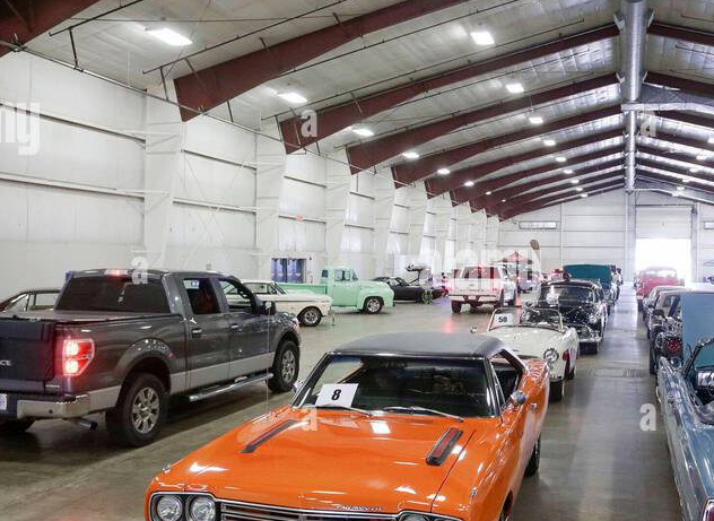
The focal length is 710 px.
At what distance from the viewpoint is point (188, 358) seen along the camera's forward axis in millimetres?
8220

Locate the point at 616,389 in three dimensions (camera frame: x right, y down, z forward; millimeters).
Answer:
(4033, 1999, 10359)

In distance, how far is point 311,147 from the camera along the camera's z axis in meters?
28.8

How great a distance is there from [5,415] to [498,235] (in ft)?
176

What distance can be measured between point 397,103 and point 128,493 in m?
20.9

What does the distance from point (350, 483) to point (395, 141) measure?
1140 inches

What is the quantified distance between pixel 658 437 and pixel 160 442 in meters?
5.37

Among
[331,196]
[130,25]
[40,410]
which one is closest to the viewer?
[40,410]

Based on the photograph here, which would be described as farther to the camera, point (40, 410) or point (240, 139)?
point (240, 139)

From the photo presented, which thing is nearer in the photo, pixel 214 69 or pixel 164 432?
pixel 164 432

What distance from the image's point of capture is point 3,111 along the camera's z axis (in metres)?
16.8

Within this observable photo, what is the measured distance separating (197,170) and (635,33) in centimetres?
1347

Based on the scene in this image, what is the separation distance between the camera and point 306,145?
2653 cm

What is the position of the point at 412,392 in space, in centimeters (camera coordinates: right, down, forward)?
(39, 89, 466)

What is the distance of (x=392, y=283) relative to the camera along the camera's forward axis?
32.1 metres

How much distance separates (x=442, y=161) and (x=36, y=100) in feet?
74.0

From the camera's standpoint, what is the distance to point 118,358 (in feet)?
23.6

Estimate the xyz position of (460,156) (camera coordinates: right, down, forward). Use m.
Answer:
(5.54, -5.35, 37.07)

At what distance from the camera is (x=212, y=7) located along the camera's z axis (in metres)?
17.0

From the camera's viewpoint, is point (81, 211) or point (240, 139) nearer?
point (81, 211)

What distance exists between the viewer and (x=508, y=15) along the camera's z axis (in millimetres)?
20104

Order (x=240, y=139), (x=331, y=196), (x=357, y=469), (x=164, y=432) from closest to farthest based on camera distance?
(x=357, y=469) → (x=164, y=432) → (x=240, y=139) → (x=331, y=196)

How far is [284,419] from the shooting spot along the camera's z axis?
14.7 feet
